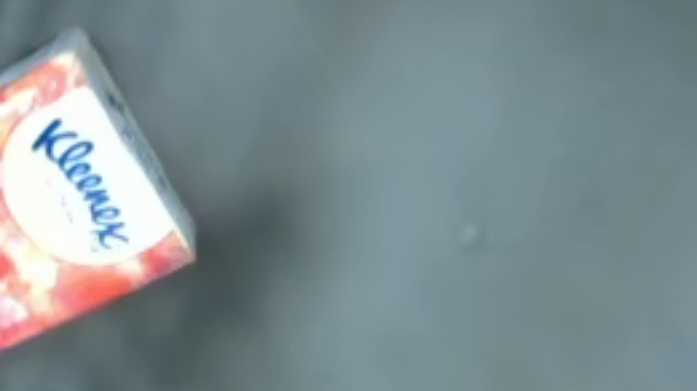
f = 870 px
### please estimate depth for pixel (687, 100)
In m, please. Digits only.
0.224

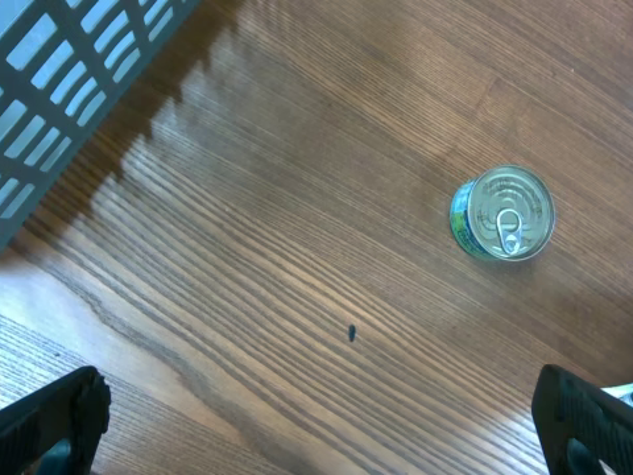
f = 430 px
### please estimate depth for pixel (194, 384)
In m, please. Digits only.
0.317

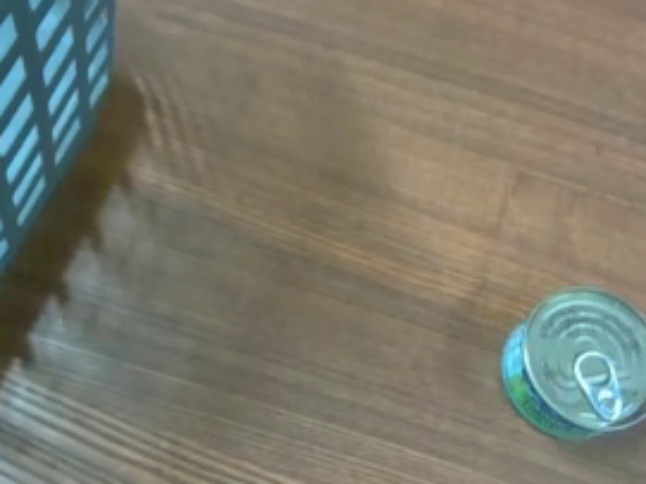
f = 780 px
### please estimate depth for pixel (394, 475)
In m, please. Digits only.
0.383

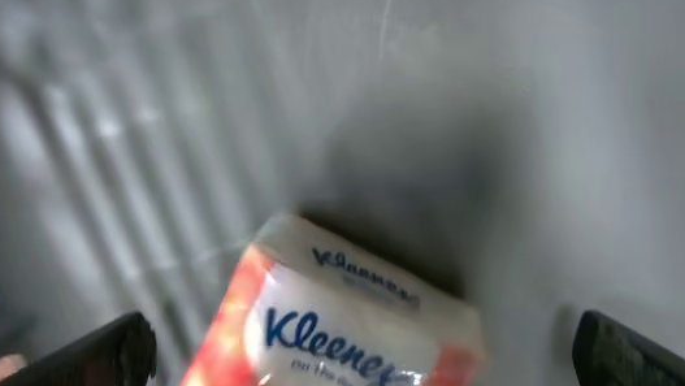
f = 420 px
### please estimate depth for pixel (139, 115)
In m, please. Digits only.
0.104

